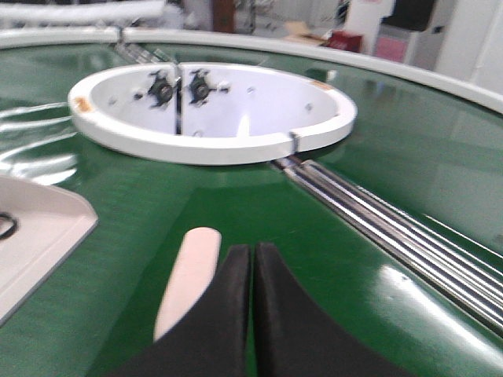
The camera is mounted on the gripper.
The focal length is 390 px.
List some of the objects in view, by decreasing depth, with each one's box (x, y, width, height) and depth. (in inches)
black knob: [189, 69, 26, 35]; 44.7 in
black knob: [148, 71, 26, 36]; 42.0 in
beige tray: [0, 176, 97, 149]; 19.2 in

